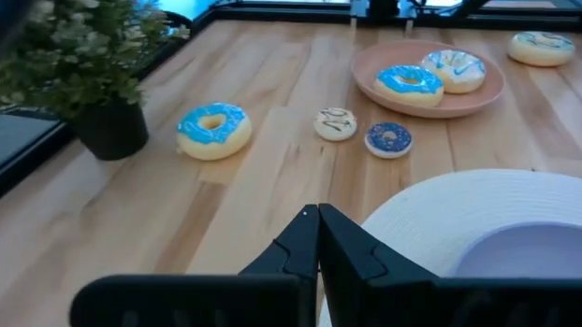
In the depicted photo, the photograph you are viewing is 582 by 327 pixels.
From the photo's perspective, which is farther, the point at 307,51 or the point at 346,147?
the point at 307,51

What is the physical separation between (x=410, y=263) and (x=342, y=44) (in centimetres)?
53.6

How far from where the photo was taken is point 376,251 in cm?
6.9

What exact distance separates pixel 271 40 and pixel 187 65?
0.538 feet

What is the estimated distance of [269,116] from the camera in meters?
0.387

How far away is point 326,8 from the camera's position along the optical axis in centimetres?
62.9

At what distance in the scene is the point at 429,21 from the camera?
57.5cm

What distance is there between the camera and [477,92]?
1.276 feet

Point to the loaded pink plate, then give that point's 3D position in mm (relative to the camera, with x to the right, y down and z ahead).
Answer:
[486, 89], at (251, -96, 387)

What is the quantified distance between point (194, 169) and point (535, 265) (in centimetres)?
30.6

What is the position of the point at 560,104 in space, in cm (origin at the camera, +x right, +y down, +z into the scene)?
(33.7, -7.5, 37.6)

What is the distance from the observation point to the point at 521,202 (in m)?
0.266

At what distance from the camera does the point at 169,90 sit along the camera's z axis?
45.0 cm

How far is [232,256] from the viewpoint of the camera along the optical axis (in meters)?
0.244

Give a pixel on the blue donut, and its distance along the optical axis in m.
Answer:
(213, 129), 0.324 m

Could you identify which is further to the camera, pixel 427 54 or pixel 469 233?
pixel 427 54

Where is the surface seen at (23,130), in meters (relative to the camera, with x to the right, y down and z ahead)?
(-0.320, -0.040, 0.361)

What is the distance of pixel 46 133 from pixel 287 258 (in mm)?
413

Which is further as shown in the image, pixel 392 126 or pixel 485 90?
pixel 485 90
